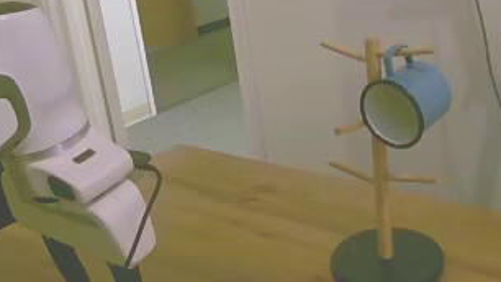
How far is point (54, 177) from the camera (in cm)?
57.9
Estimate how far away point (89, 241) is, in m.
0.63
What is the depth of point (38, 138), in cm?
58.4
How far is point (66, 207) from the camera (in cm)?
63.2
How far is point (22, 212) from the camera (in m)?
0.69
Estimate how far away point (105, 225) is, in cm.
58.1
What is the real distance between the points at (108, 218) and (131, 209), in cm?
2.5
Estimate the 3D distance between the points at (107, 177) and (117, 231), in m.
0.05
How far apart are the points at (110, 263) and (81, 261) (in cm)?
10.3
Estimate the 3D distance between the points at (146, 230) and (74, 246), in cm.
15.0
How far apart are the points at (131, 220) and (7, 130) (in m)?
0.14
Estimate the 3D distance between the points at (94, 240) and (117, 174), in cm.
7.9
